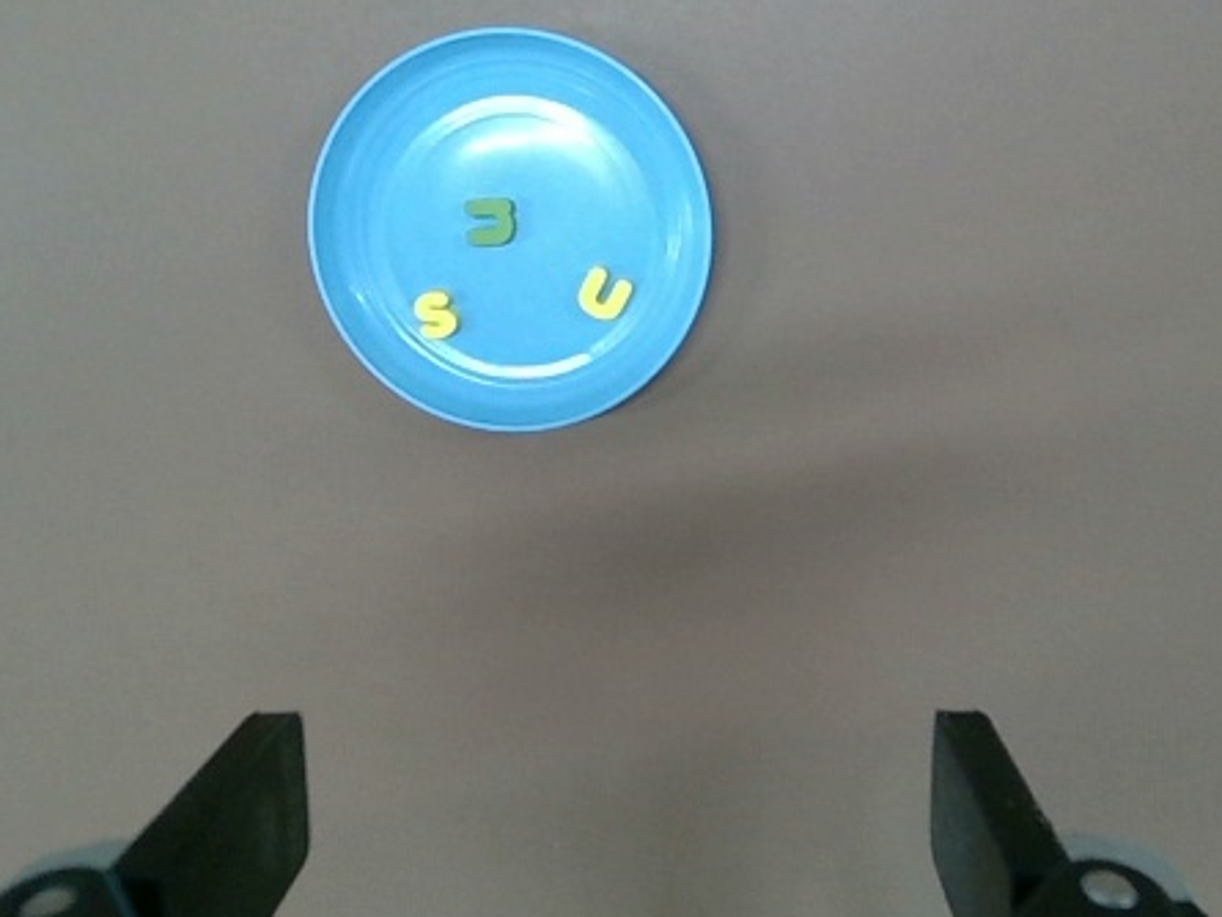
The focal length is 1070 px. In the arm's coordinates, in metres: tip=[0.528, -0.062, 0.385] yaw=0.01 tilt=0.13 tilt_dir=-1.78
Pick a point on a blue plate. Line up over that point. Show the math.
Blue plate: at (545, 116)
Spot straight below the gripper: (689, 302)
Error right in the picture ≈ -0.070 m
Error up in the picture ≈ 0.091 m
Picture right, in the arm's axes = (cos(yaw), sin(yaw)) = (cos(0.01), sin(0.01)) = (1.000, 0.010)
Picture up, in the arm's axes = (-sin(yaw), cos(yaw)) = (-0.010, 1.000)
Move = error right × picture right + error up × picture up = -0.070 × (1.000, 0.010) + 0.091 × (-0.010, 1.000) = (-0.071, 0.090) m
Goal = tip + move = (0.528, -0.062) + (-0.071, 0.090) = (0.457, 0.028) m
Distance to move = √((-0.071)² + 0.090²) = 0.115 m
Lined up before the move (within 0.02 m)? 0.115 ≥ 0.02, so no
